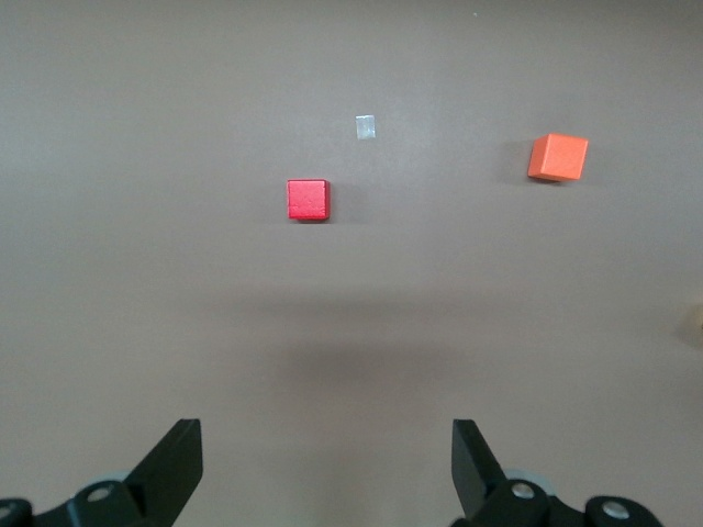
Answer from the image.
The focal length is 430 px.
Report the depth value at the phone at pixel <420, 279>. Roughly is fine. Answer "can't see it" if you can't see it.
can't see it
Depth of the orange cube at pixel <557, 157> from the viewer? Roughly is fine. Answer "can't see it" if you can't see it.
51 cm
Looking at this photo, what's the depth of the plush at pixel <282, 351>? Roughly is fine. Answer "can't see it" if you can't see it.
can't see it
